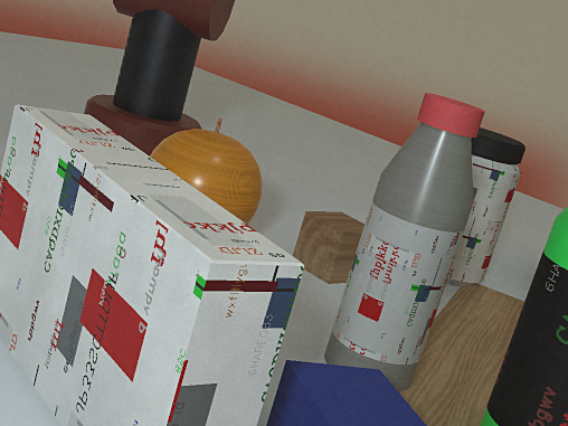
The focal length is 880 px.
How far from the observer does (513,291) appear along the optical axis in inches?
26.62

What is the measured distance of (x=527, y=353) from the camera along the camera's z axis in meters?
0.383

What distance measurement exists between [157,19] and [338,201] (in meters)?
0.229

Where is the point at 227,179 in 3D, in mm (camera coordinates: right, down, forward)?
(-35, -21, 540)

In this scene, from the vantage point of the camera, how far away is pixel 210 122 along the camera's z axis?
39.75 inches

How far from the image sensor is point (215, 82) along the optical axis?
1.351 metres

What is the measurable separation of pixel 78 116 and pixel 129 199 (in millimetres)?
110

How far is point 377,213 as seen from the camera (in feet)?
1.384

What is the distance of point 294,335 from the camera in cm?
47.0

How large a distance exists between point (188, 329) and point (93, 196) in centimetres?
7.9

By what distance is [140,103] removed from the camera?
2.440ft

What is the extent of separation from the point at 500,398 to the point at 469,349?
12.7 cm

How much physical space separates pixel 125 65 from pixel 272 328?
512 millimetres

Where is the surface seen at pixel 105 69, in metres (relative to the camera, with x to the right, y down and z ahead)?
(-0.236, -0.190, 1.165)

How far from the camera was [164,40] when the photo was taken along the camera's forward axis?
0.731 metres

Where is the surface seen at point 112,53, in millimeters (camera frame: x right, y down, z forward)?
(-262, -244, 1340)

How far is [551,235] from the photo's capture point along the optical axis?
0.384 meters
